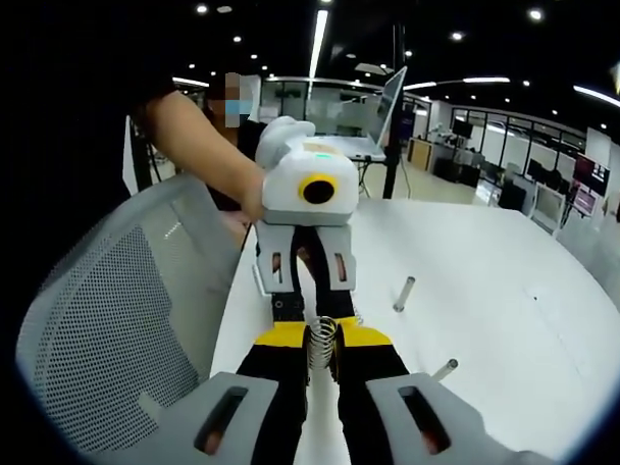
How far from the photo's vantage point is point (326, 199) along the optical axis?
0.513 feet

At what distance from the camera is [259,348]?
8.2 cm

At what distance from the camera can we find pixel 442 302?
28.4 cm

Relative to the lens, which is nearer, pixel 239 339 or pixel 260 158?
pixel 260 158

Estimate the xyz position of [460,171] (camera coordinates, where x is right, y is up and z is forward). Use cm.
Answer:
(350.9, 142.0, 402.4)

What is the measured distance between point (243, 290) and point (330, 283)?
185 millimetres

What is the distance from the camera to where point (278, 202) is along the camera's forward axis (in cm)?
15.7

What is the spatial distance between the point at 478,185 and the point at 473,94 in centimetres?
255.4

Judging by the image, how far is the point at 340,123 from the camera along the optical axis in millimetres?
5037

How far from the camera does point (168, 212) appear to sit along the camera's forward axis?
24.0 centimetres

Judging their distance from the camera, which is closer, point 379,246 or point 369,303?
point 369,303

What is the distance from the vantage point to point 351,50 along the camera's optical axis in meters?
3.591

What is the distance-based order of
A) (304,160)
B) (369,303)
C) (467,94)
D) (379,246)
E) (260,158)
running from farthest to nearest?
(467,94), (379,246), (369,303), (260,158), (304,160)

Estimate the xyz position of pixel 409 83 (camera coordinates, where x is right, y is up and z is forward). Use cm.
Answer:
(276.9, 421.5, 453.7)

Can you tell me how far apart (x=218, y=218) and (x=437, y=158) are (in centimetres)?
527.3

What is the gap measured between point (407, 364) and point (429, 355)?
0.035 metres

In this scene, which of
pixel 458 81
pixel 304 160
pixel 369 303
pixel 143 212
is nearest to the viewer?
pixel 304 160

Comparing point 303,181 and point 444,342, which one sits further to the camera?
point 444,342

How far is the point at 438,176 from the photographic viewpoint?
4347 millimetres

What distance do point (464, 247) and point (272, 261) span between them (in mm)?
480

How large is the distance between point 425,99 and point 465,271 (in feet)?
21.535

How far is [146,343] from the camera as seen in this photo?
0.145m

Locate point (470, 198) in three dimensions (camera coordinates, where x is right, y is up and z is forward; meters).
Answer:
(3.117, 0.662, 3.324)
